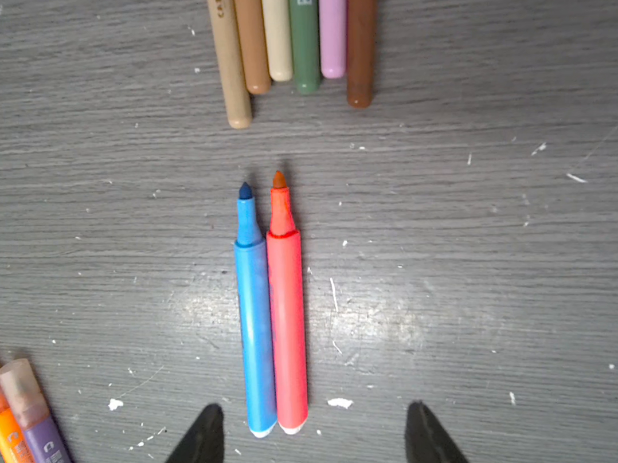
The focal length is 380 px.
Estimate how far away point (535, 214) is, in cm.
15.6
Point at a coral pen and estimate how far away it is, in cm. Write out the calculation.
Location: (282, 238)
Edges: (278, 171), (295, 432)
Span in the image = sqrt((295 - 278)^2 + (432 - 171)^2) = 262 px
True span: about 12.1 cm
Depth = focal length * true span / span in the image = 380 * 12.1 / 262 = 17.5 cm
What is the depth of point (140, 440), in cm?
23.2
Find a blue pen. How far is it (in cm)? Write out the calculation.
Location: (252, 274)
Edges: (245, 183), (263, 436)
Span in the image = sqrt((263 - 245)^2 + (436 - 183)^2) = 254 px
True span: about 12.1 cm
Depth = focal length * true span / span in the image = 380 * 12.1 / 254 = 18.1 cm
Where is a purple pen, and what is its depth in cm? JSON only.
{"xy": [19, 384], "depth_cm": 22.5}
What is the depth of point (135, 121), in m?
0.180
